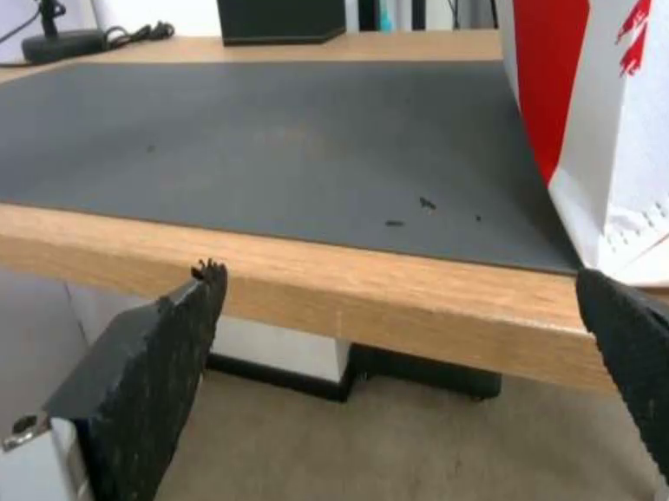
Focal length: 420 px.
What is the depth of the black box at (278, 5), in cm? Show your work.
True span: about 23.0 cm
Edge pixels: (217, 6), (343, 4)
Span in pixels = sqrt((343 - 217)^2 + (6 - 4)^2) = 126 px
Depth = focal length * true span / span in pixels = 420 * 23.0 / 126 = 76.7 cm
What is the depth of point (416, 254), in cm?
22.7
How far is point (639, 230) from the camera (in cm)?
18.2
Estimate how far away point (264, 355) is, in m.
1.355
